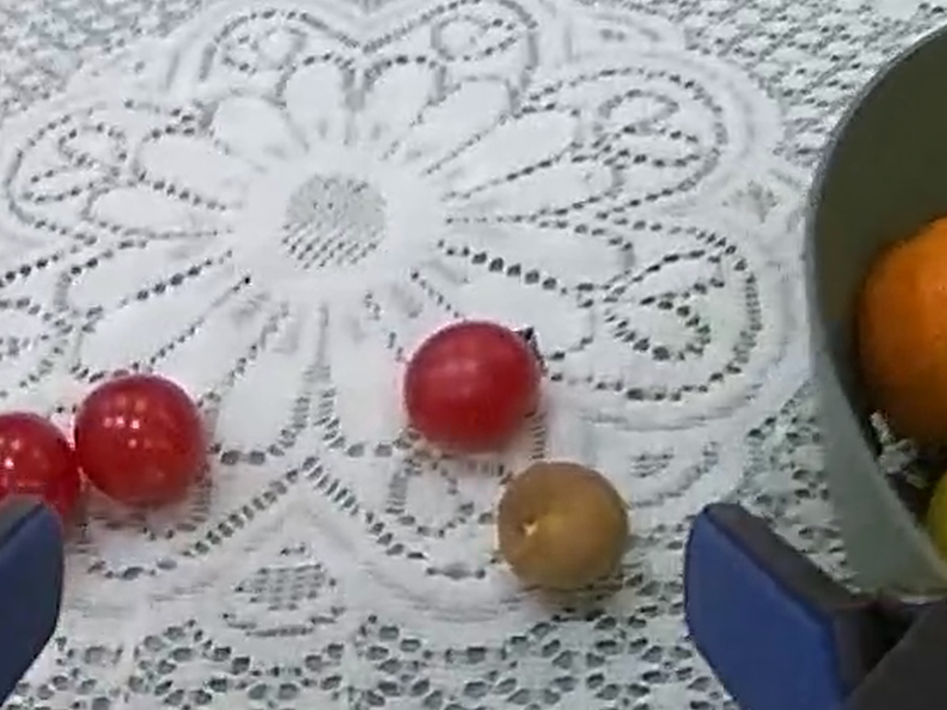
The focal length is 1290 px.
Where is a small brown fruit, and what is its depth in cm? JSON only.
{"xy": [562, 523], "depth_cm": 24.6}
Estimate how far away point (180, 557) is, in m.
0.277
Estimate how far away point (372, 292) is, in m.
0.329
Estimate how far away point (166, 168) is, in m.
0.380
